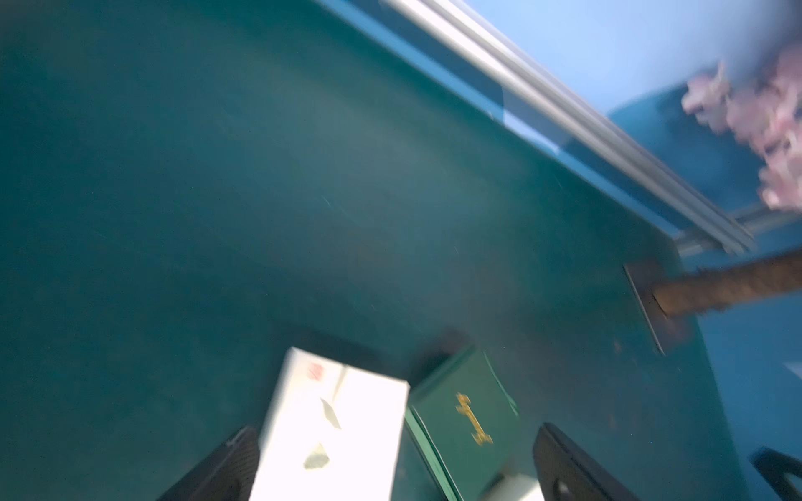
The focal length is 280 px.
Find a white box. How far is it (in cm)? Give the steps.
Position in the image: (330, 437)
Edge pixels: (265, 423), (398, 445)
Span in the image = √((398 − 265)² + (445 − 423)²) = 135 px
True span ≈ 8.6 cm
Depth = focal length × true span / span in the image = 280 × 8.6 / 135 = 17.8 cm
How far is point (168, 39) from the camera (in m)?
0.24
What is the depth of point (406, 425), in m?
0.23
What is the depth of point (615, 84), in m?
0.37
